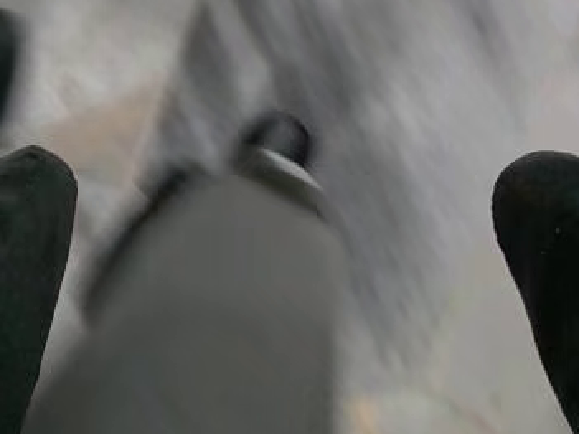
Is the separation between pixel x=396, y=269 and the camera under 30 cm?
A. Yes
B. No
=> B. No
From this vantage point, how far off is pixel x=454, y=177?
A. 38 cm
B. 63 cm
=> B. 63 cm
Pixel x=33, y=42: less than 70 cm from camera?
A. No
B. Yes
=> B. Yes
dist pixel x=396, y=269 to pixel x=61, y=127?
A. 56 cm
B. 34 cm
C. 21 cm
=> B. 34 cm
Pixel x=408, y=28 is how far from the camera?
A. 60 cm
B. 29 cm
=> A. 60 cm
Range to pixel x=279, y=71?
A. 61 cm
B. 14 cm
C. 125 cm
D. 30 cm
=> A. 61 cm
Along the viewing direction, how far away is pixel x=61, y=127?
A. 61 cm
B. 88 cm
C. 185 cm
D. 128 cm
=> A. 61 cm
